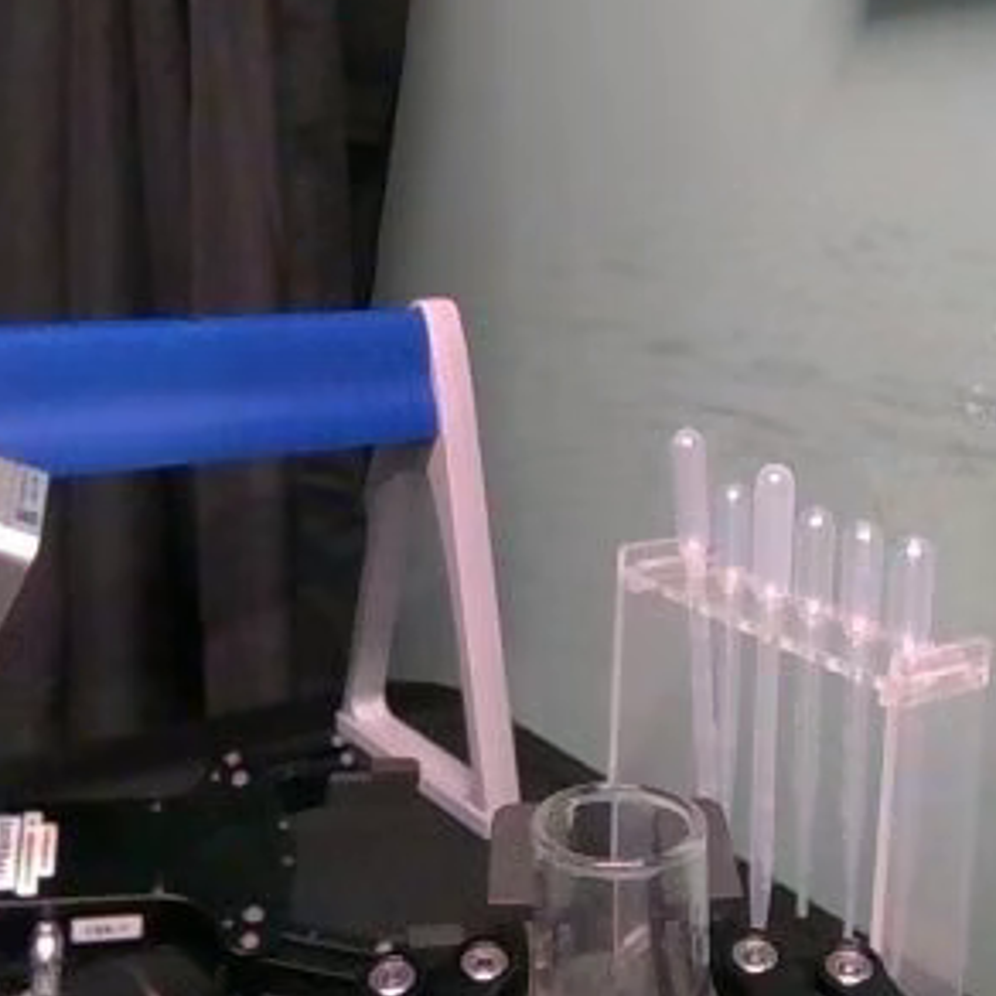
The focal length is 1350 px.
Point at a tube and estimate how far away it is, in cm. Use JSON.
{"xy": [619, 943], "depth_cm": 14.2}
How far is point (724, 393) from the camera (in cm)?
108.0
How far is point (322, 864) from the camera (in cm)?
67.5
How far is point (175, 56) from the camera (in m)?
1.044
